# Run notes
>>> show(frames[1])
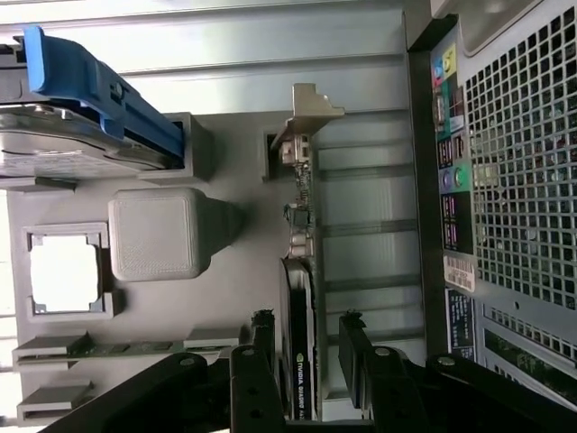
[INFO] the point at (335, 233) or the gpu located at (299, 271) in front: gpu located at (299, 271)
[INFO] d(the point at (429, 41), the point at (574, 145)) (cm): 12.9
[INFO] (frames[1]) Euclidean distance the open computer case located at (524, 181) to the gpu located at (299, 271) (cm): 11.0
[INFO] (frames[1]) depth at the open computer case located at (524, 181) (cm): 15.6
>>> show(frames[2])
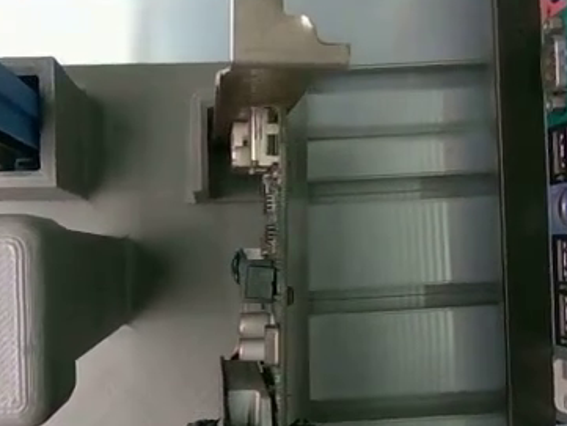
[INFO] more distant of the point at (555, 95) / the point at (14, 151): point at (555, 95)
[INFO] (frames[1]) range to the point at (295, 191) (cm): 24.9
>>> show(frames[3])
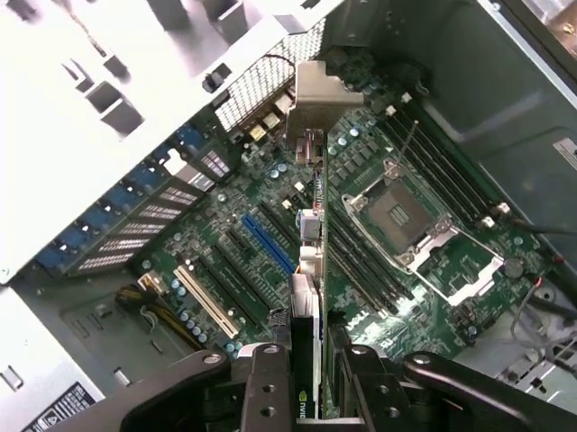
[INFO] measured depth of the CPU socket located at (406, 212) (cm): 35.4
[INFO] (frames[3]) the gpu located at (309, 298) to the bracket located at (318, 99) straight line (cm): 7.7
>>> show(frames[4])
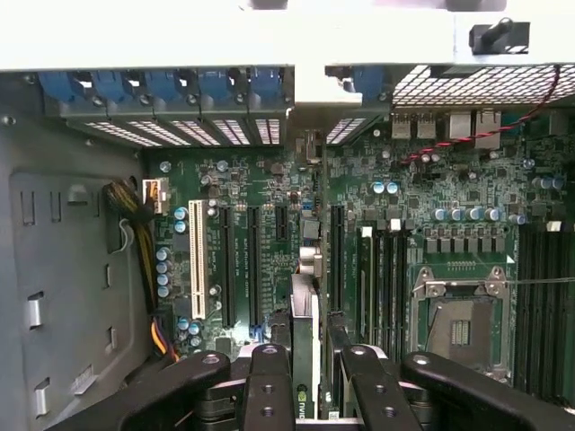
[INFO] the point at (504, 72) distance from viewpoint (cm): 15.6
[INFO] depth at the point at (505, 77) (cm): 16.4
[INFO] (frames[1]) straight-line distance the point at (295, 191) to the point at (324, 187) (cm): 2.1
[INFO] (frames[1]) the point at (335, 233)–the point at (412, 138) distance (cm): 8.4
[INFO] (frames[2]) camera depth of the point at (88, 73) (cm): 21.9
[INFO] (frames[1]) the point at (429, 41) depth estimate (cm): 22.3
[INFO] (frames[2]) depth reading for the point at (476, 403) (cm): 22.7
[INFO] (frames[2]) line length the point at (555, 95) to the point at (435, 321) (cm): 8.5
